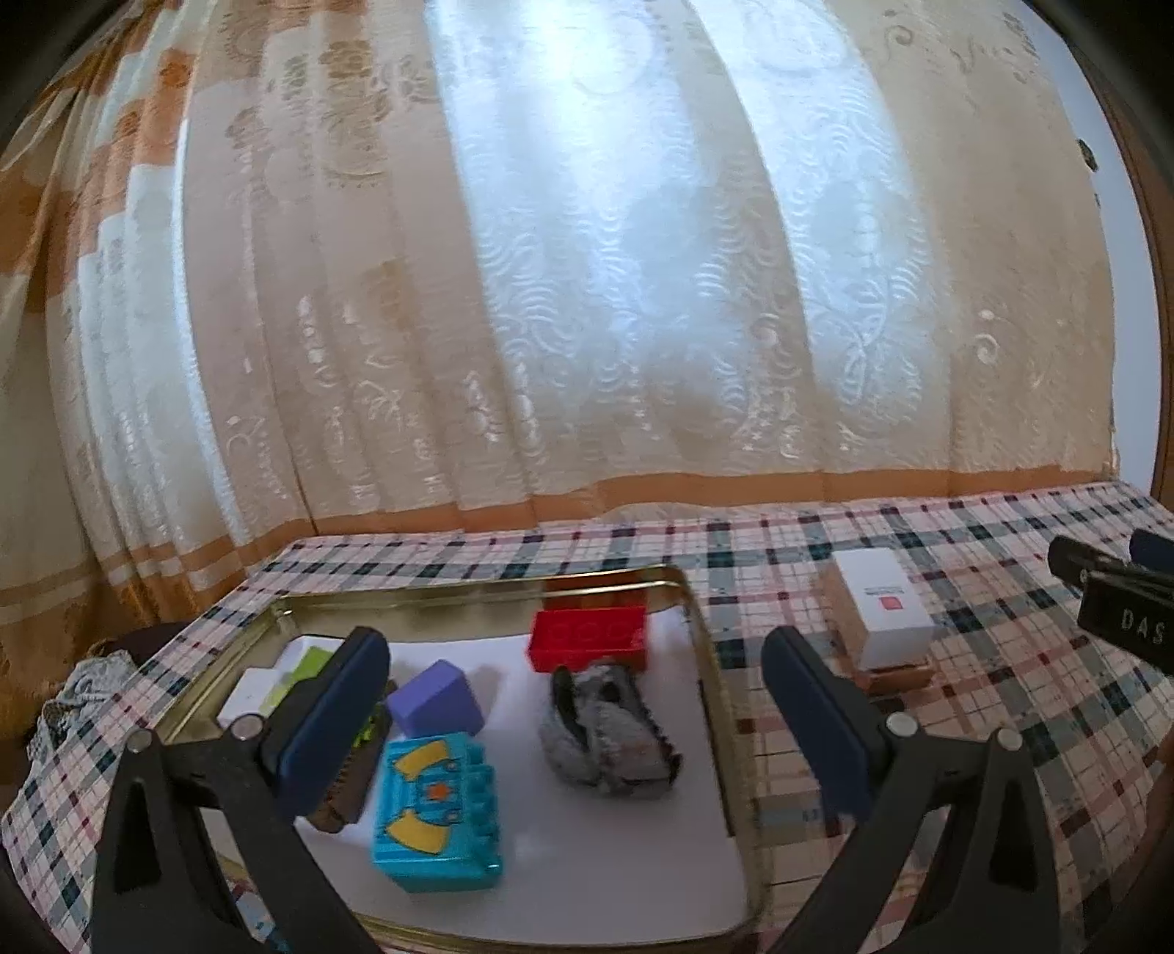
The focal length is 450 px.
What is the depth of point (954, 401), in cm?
30.8
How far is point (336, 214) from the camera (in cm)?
34.4
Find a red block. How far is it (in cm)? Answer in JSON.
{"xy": [569, 637], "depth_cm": 23.4}
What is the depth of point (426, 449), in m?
0.450
